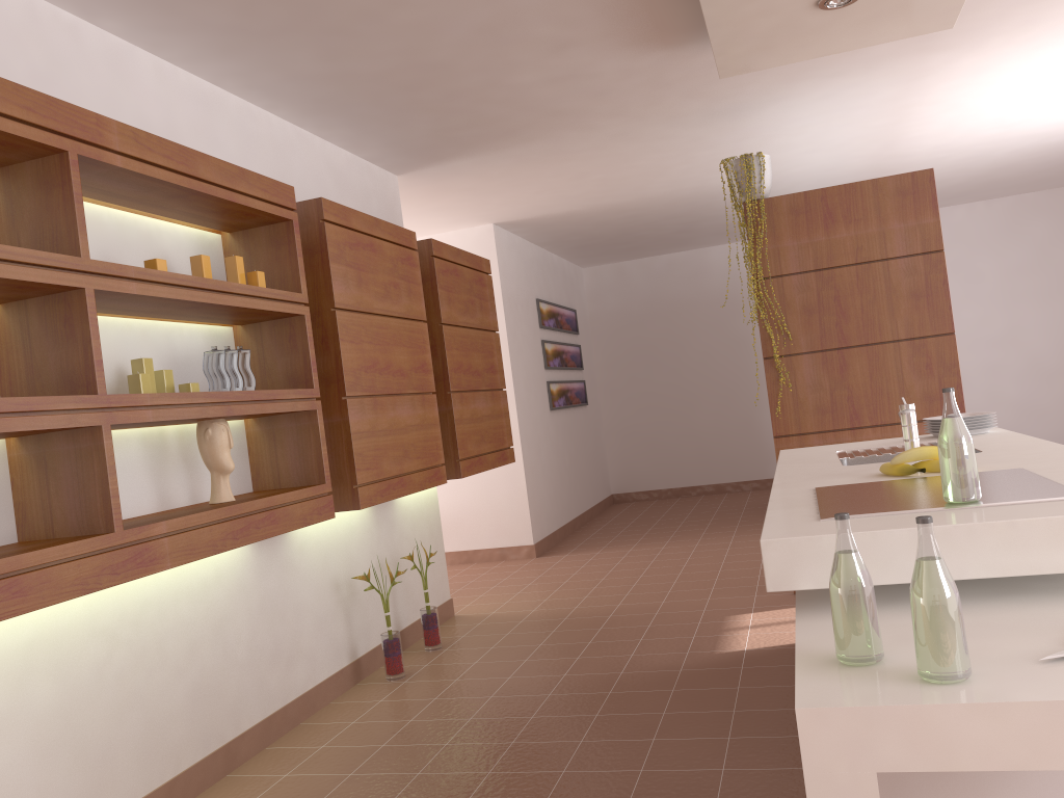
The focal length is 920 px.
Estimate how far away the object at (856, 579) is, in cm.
143.4
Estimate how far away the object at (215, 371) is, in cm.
301.0
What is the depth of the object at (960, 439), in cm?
185.8
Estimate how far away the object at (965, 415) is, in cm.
345.1
